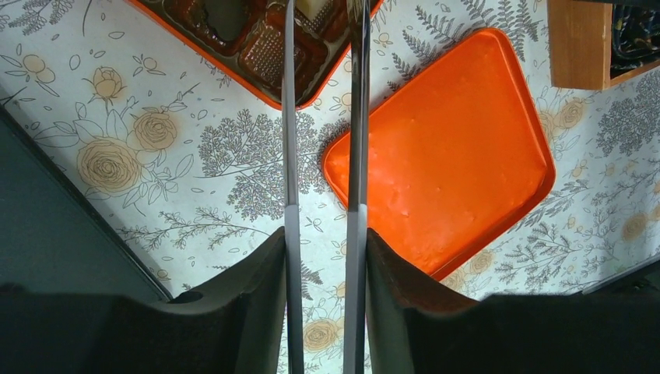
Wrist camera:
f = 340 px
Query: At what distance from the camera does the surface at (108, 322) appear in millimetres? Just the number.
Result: 33
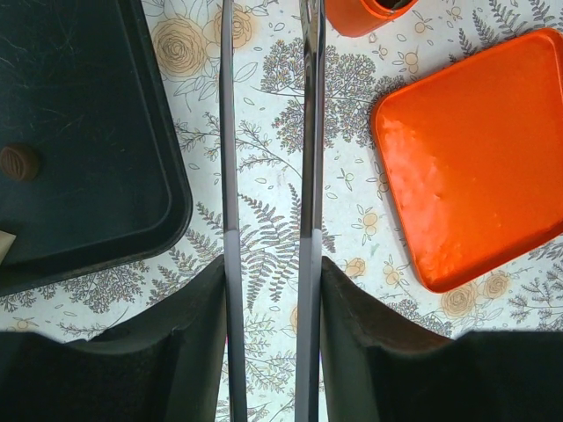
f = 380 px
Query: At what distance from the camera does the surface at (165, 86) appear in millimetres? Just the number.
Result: 264
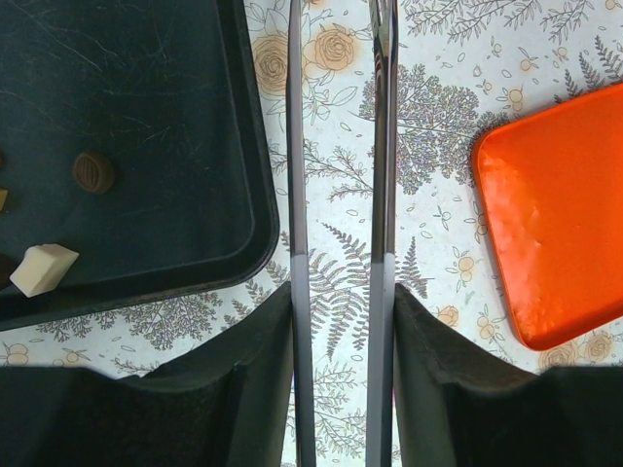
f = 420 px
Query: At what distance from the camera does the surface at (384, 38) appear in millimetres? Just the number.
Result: 137
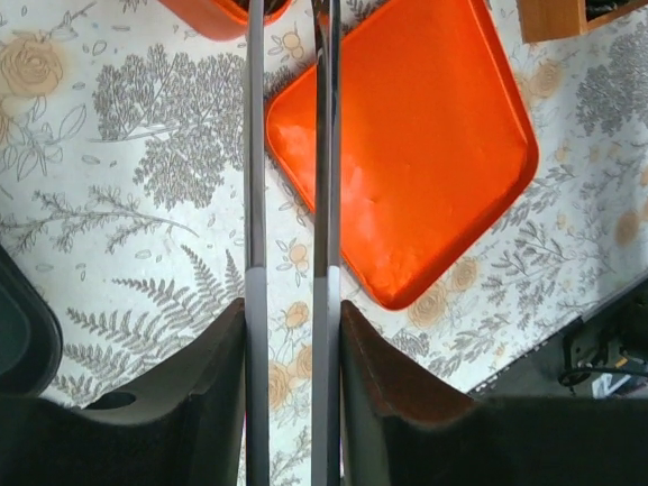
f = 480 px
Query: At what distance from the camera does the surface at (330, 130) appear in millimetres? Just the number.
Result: 130
